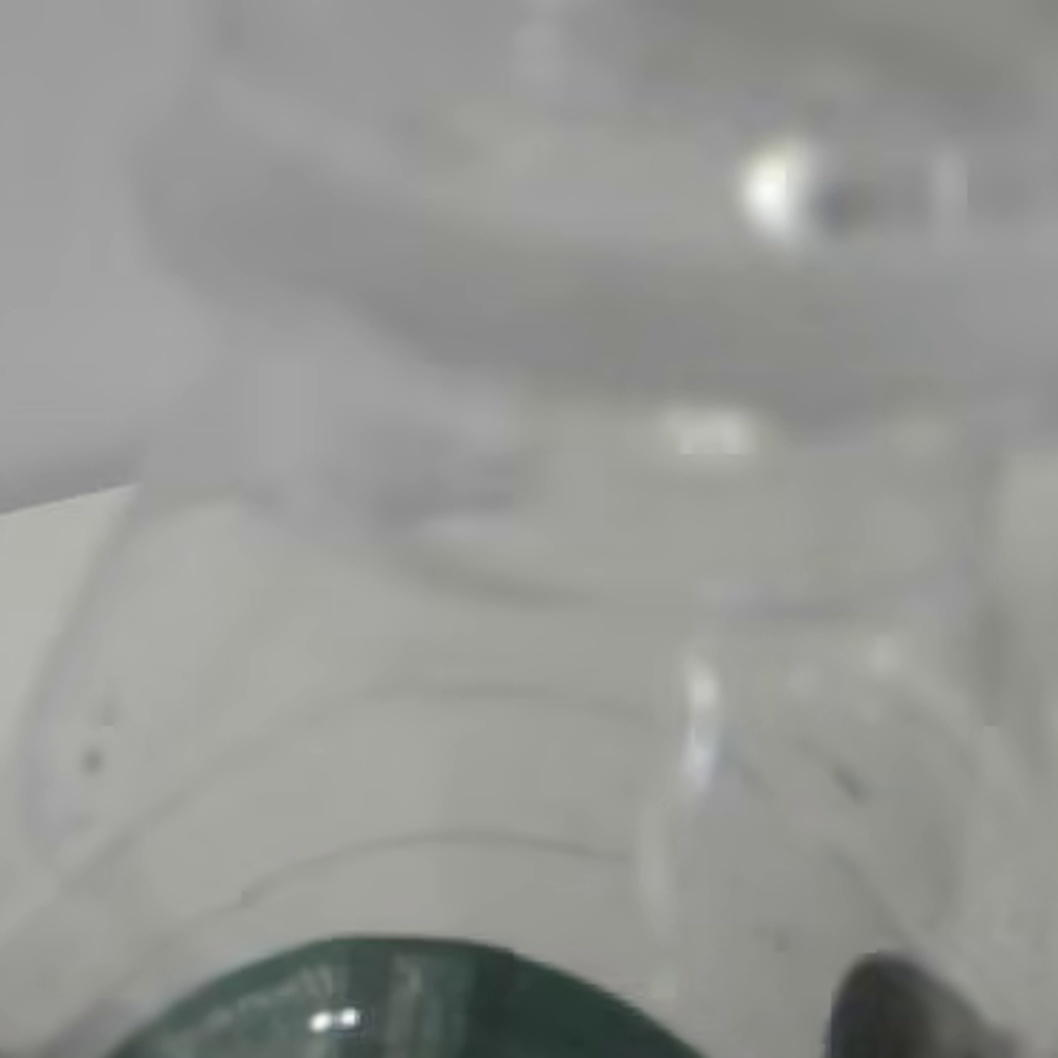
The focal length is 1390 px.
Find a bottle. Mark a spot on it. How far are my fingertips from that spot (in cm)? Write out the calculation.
Where the fingertips would meet: pixel (358, 1001), depth: about 12.0 cm
Bottle: pixel (492, 753), depth: about 24.8 cm
Ahead = object depth - fingertip depth = 24.8 - 12.0 = 12.8 cm
Right of the fingertips: about 2.6 cm
Down from the fingertips: about -1.0 cm
Distance = sqrt(ahead^2 + right^2 + down^2) = sqrt(12.8^2 + 2.6^2 + (-1.0)^2) = 13.1 cm
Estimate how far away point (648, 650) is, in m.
0.28
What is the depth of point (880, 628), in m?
0.29
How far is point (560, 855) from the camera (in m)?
0.23
